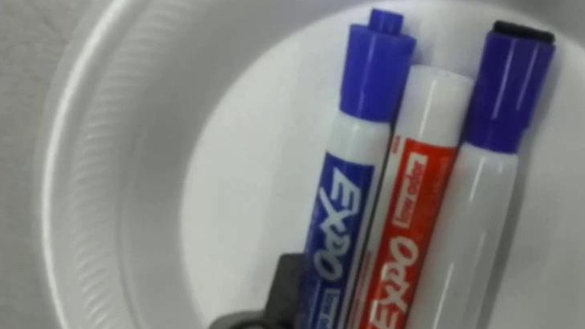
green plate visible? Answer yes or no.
no

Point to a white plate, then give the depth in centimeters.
(572,228), 17.0 centimetres

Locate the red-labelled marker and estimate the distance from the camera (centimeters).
(403,251), 16.4 centimetres

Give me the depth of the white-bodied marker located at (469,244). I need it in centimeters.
16.2 centimetres

